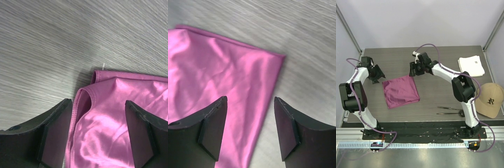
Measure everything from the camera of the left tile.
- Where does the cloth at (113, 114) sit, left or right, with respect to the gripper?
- Right
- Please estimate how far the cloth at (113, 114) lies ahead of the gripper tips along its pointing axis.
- 3.5 cm
